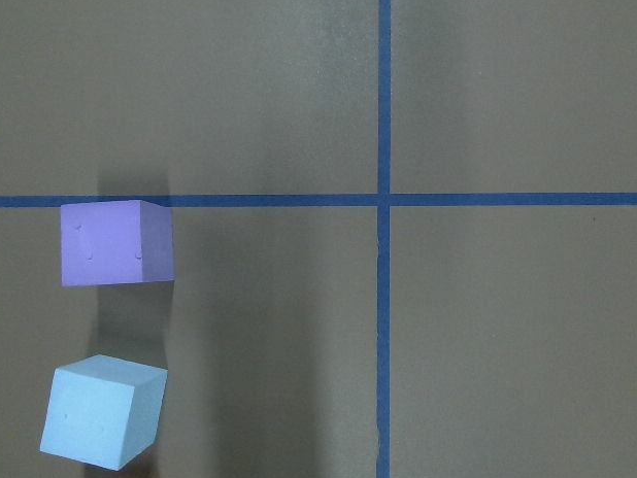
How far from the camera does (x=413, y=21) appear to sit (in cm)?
39.9

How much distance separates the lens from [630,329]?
0.37 meters

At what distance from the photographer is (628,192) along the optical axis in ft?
1.24

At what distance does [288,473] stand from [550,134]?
34.8 cm

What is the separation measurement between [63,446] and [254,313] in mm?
164

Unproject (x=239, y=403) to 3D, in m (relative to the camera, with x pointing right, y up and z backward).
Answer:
(-0.065, -0.135, -0.390)

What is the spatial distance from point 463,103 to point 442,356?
0.21 m

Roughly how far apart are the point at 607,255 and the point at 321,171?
0.783 ft

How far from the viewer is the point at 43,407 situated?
401mm

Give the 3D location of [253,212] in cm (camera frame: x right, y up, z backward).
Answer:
(-5.5, 2.2, -39.9)

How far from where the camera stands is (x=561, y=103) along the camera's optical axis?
0.39 m

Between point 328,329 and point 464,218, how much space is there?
143 mm

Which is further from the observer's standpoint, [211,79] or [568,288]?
[211,79]

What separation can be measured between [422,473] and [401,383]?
7.2cm

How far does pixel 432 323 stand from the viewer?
15.11 inches

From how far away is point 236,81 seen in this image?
0.41 m

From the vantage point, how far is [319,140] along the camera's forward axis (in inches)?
15.69

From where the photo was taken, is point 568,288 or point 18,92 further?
point 18,92

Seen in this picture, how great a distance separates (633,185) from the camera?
1.243 feet

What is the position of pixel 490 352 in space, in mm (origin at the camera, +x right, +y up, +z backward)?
(137, -91, -379)
